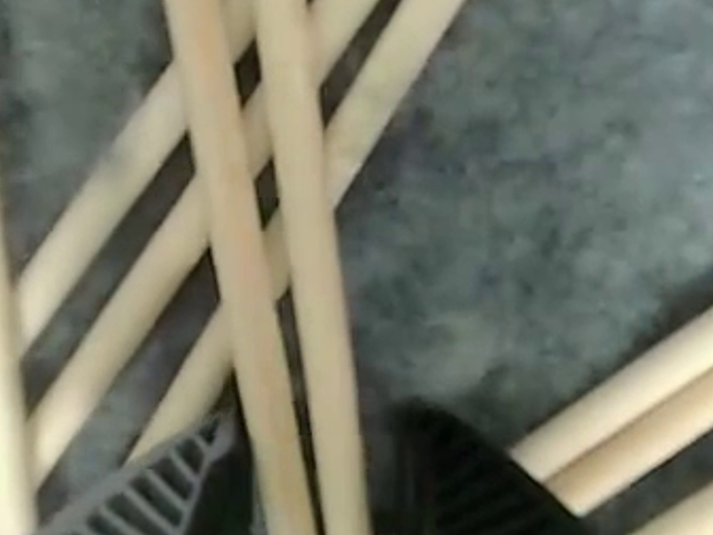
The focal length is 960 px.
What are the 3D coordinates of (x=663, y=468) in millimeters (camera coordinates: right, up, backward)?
(41, -27, -131)

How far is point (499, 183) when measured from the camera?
117mm

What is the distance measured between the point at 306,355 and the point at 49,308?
33 mm

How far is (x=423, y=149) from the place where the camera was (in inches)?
4.54

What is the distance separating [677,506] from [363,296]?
0.050 meters

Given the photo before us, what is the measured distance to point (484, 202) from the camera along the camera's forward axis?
0.118m

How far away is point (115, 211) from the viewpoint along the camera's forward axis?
0.115m

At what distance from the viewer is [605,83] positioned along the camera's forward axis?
0.113 metres

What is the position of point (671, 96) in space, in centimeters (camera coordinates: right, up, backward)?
(3.6, 2.0, -11.4)

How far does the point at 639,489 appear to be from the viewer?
13.2 centimetres

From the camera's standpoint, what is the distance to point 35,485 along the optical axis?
0.122 meters

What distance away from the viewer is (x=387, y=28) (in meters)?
0.110

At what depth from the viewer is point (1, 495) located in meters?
0.120

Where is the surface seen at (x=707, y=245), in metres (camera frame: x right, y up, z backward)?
(0.043, 0.003, -0.121)

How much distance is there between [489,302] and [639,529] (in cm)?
3.8

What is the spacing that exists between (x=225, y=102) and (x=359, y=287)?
3.0cm

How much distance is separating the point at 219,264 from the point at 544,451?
0.048 meters

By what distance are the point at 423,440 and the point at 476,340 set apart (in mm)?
16
